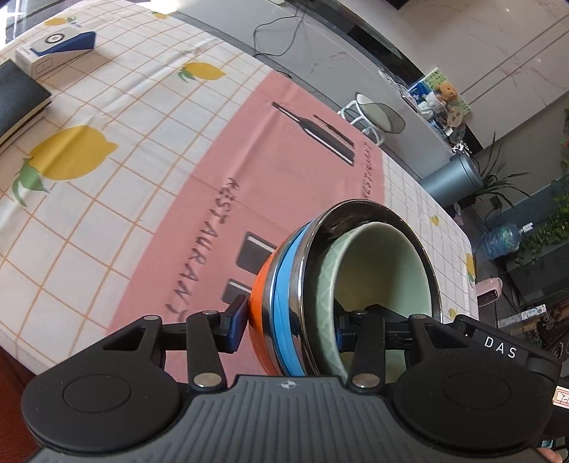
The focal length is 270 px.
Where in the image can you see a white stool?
(373,118)

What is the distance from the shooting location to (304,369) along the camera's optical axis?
9.7 centimetres

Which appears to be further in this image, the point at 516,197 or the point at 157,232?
the point at 516,197

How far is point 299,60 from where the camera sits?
50.87 inches

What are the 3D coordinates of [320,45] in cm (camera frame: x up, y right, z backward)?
(100.0, 18.8, -119.7)

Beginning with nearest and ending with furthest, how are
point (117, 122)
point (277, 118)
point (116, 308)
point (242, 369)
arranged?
point (116, 308)
point (242, 369)
point (117, 122)
point (277, 118)

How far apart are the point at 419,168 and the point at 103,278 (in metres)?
1.863

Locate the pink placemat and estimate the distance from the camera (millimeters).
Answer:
(200,169), 287 millimeters

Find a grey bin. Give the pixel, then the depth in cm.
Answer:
(453, 180), 140.9 cm

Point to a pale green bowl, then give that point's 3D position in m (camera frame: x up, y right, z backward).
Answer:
(388,263), at (-0.020, 0.066, -0.163)

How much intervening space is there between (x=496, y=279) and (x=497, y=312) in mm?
790

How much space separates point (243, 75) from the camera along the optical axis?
1.335 ft

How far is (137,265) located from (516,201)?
2782 mm

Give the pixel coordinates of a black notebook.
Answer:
(15, 100)

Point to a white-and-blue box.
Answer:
(59, 46)

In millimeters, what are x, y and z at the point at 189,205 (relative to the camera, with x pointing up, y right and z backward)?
(27, -97, -264)

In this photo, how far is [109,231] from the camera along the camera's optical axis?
208 mm

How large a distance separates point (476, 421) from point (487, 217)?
9.188ft

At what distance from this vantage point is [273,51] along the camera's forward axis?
4.176ft

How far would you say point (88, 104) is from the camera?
0.770 ft

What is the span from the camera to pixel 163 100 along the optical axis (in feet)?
0.979

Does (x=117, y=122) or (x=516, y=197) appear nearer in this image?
(x=117, y=122)

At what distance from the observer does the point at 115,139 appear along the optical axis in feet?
0.794
